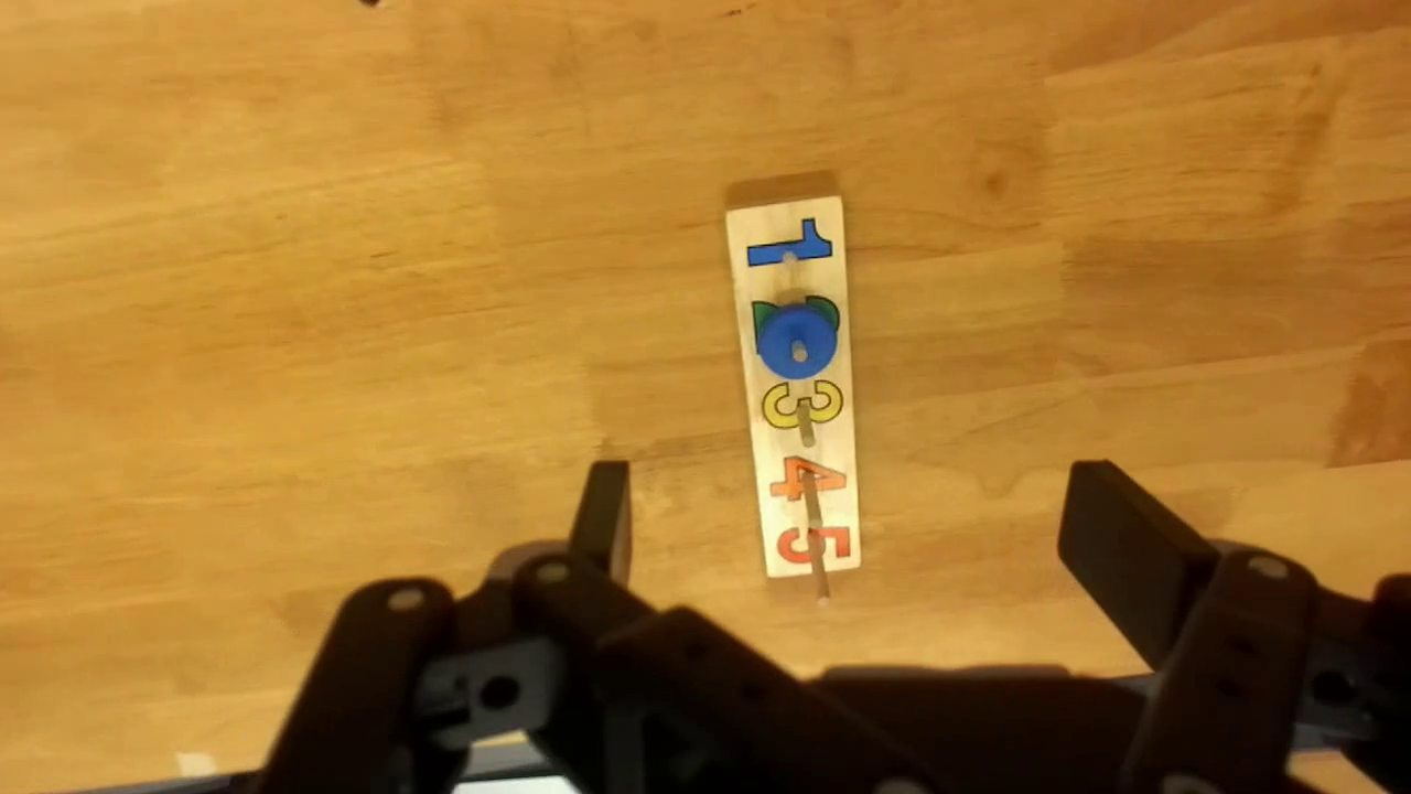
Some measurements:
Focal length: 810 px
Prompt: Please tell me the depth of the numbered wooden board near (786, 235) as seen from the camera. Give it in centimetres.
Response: The numbered wooden board near (786, 235) sits about 37.9 centimetres away.

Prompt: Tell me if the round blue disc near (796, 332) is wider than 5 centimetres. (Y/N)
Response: N

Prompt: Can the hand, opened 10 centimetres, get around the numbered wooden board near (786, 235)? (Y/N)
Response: Y

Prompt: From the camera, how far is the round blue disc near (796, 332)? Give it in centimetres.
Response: It's 39.2 centimetres away.

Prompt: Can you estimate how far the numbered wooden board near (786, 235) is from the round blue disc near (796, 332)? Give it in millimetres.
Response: Just about 47 millimetres.

